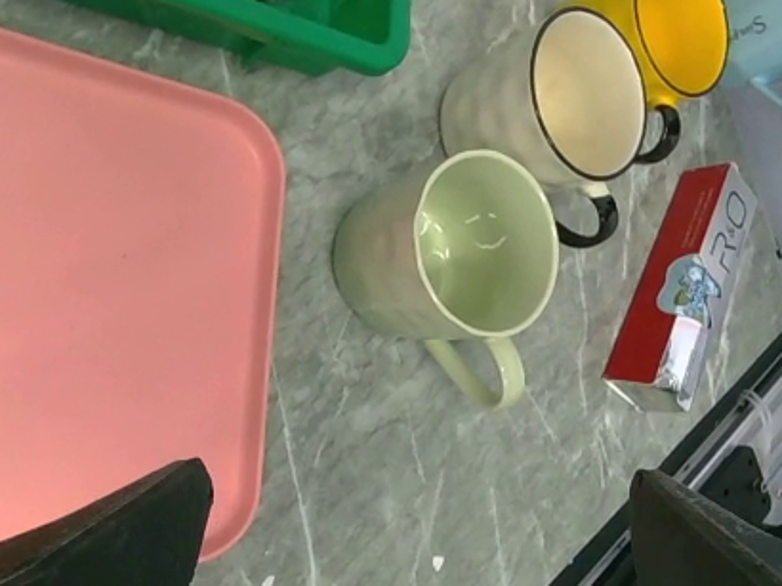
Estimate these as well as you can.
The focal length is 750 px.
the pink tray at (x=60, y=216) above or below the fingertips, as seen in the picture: above
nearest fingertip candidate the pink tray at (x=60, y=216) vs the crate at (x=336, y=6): pink tray
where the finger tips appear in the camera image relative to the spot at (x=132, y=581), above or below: above
